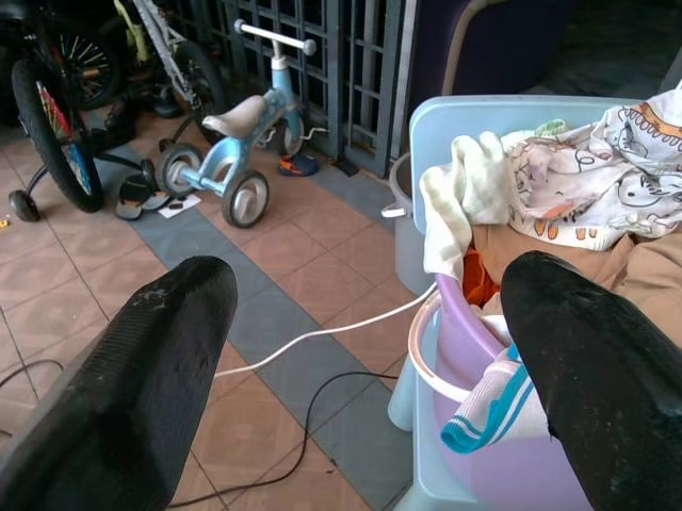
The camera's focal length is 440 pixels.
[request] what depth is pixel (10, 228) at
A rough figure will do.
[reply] Depth: 126cm.
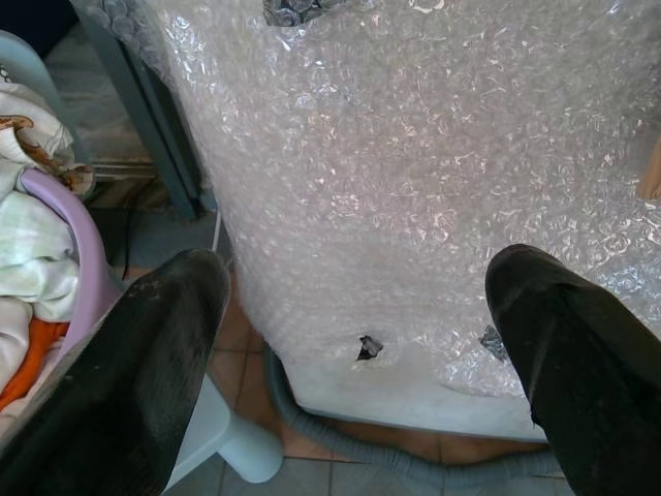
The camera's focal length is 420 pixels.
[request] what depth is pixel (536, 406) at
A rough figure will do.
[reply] Depth: 8cm.
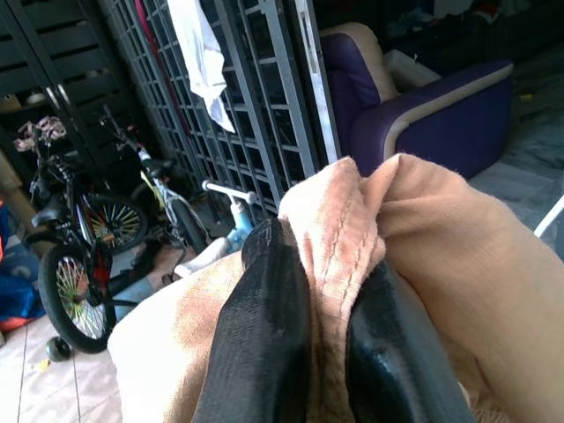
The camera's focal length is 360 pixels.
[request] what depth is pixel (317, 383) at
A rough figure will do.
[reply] Depth: 6cm.
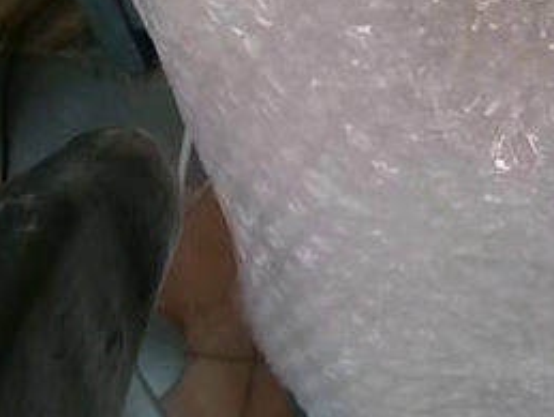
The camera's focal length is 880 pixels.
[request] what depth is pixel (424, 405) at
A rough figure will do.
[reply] Depth: 28cm.
